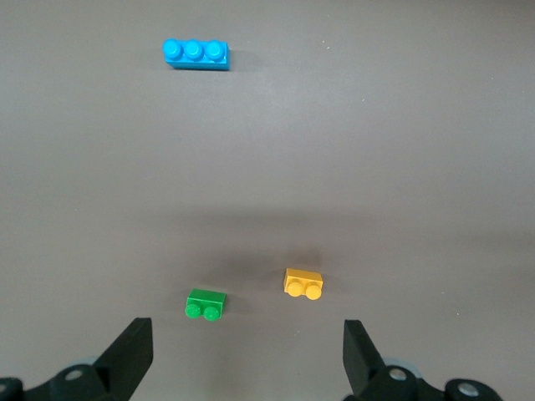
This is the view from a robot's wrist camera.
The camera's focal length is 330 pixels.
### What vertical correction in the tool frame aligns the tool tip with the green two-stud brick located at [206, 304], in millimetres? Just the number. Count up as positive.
-146

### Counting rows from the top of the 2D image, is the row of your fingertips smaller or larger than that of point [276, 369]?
Smaller

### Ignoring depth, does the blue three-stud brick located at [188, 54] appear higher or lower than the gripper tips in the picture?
Higher

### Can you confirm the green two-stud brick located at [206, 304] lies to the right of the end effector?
Nope

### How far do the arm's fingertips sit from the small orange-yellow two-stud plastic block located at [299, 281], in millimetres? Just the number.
403

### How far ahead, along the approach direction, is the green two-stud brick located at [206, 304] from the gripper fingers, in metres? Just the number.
0.383

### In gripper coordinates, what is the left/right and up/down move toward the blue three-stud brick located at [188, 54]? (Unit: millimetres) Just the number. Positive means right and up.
[-112, 256]

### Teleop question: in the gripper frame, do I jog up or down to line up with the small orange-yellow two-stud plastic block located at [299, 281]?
down

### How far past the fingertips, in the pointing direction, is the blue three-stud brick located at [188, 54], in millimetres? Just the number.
340

